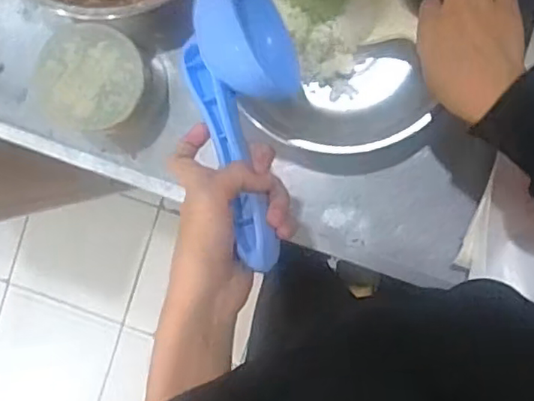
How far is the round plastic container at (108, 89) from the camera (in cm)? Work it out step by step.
Edges: (35, 64), (168, 113)
Physical size: about 12.5 cm
Apparent size = sqrt((168 - 35)^2 + (113 - 64)^2) = 142 px
Focal length: about 580 px
Distance from the camera = focal length * physical size / apparent size = 580 * 12.5 / 142 = 51.1 cm
